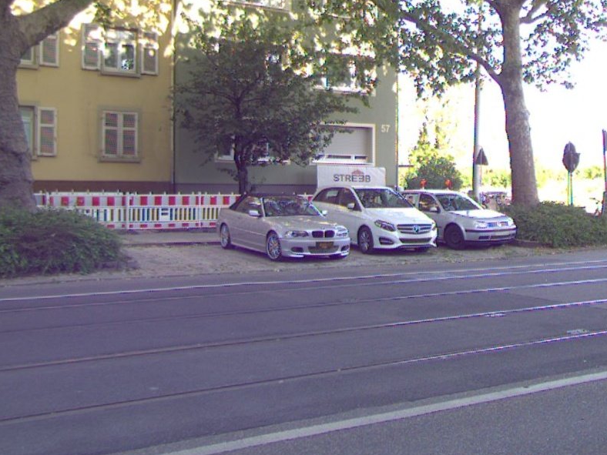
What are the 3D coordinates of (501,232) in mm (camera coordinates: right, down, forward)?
(5053, 120, 18987)

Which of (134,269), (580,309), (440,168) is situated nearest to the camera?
(580,309)

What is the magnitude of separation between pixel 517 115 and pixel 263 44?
9.85 m

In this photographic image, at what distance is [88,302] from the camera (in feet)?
30.3

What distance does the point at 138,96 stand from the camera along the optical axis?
2773 centimetres

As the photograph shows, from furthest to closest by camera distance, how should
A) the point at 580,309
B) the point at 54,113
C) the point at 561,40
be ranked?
the point at 54,113 > the point at 561,40 > the point at 580,309

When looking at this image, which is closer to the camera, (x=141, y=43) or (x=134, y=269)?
(x=134, y=269)

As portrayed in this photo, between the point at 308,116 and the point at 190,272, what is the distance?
565 inches

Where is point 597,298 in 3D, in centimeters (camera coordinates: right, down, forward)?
(366, 84, 924)

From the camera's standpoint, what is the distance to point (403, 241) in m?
17.5

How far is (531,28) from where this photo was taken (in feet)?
84.3

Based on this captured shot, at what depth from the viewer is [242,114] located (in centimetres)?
2682

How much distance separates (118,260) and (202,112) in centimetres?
1428

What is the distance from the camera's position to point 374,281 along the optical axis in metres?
10.9

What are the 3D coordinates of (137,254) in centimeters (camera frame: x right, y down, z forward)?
(-336, 51, 1589)

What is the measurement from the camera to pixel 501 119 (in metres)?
22.2

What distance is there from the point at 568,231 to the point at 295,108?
10.2m

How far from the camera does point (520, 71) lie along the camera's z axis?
1021 inches

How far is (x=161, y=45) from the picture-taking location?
28026 millimetres

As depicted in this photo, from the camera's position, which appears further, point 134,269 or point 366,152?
point 366,152

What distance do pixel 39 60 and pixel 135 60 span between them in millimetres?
3239

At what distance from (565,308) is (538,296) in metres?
1.00

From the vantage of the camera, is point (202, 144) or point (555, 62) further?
point (202, 144)
